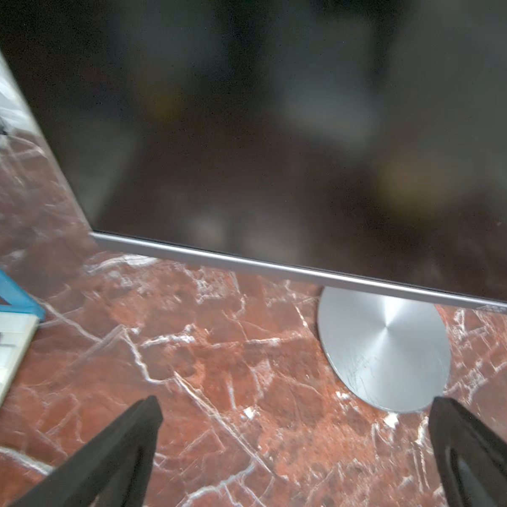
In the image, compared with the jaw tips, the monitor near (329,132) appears higher.
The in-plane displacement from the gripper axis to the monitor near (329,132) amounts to 1.3 centimeters right and 7.8 centimeters up.
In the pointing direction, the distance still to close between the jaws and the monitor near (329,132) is 5.1 centimeters.
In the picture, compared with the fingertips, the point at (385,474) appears lower.
